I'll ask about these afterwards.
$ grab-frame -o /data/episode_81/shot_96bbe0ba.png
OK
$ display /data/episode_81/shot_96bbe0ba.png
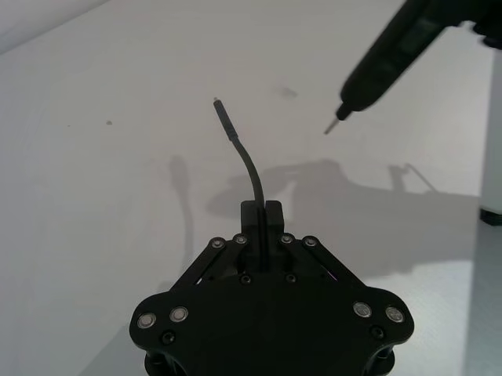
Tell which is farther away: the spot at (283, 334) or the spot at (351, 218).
The spot at (351, 218)
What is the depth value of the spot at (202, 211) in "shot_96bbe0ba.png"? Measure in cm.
25.4 centimeters
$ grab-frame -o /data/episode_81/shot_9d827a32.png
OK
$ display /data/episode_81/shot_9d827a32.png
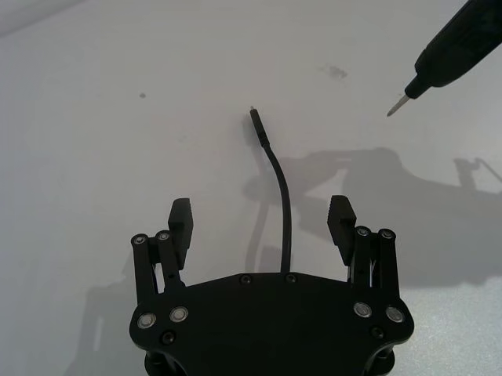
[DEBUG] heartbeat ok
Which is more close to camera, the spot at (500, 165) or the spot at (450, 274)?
The spot at (450, 274)
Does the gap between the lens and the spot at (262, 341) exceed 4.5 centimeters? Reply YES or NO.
YES
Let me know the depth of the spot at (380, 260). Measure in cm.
14.0 centimeters
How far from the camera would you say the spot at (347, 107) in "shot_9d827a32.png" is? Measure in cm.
29.8 centimeters
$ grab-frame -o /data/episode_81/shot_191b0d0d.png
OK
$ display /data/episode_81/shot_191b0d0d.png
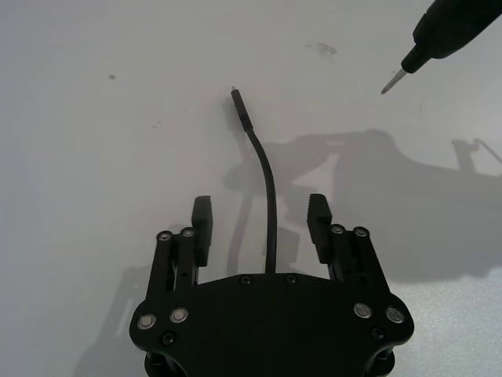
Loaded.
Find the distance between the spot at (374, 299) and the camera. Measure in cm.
10.8 centimeters
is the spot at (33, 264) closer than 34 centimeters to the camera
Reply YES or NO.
YES
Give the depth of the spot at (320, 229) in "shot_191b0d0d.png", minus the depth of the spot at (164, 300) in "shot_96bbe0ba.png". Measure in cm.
5.0 centimeters
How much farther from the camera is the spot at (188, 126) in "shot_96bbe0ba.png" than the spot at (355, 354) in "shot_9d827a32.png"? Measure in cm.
20.8 centimeters
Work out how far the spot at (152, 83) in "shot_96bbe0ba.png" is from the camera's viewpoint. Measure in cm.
33.1 centimeters
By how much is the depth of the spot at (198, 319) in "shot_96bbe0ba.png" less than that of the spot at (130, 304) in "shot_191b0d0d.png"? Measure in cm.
8.6 centimeters
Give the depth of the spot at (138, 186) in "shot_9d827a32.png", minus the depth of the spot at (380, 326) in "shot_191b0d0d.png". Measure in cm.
15.4 centimeters
